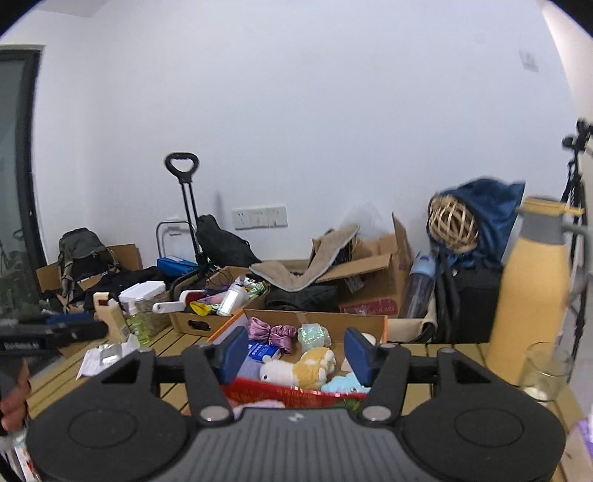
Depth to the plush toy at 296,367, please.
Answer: approximately 42.4 centimetres
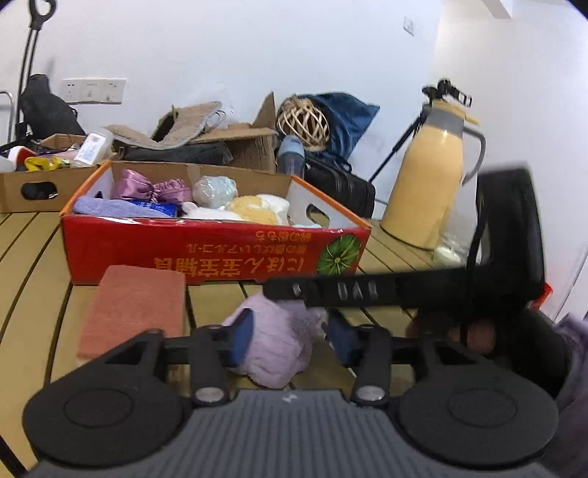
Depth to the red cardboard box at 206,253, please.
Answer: approximately 23.7 centimetres
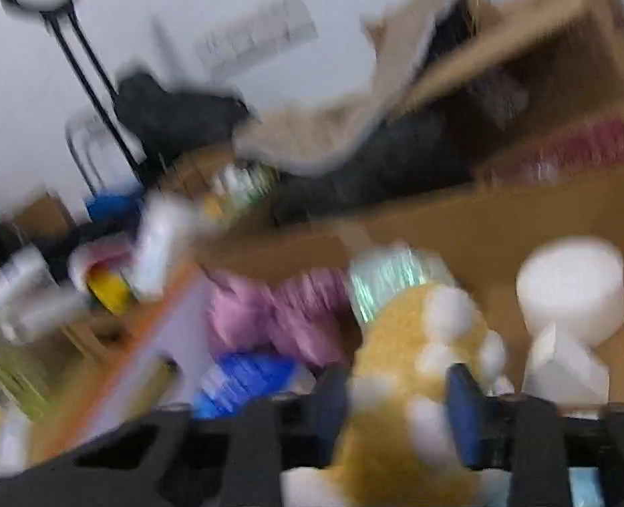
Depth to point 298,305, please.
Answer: approximately 31.1 centimetres
